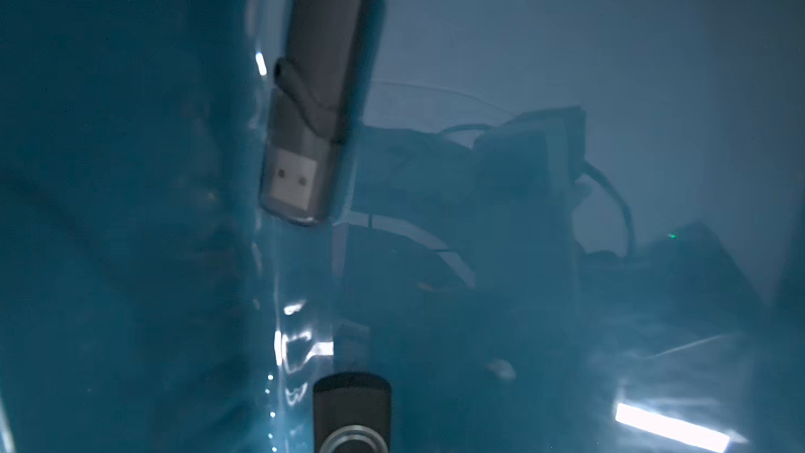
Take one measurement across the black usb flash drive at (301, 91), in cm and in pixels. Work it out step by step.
Real span ≈ 1.8 cm
Edge pixels: (274, 87), (350, 99)
Span in the image = √((350 − 274)² + (99 − 87)²) = 77 px
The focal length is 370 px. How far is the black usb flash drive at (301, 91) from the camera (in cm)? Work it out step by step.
Distance = focal length × real span / span in the image = 370 × 1.8 / 77 = 8.6 cm
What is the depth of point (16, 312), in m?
0.060
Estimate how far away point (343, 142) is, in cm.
8.6
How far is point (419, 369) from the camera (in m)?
0.096
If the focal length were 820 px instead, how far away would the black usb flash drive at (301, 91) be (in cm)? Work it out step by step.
Distance = focal length × real span / span in the image = 820 × 1.8 / 77 = 19.2 cm
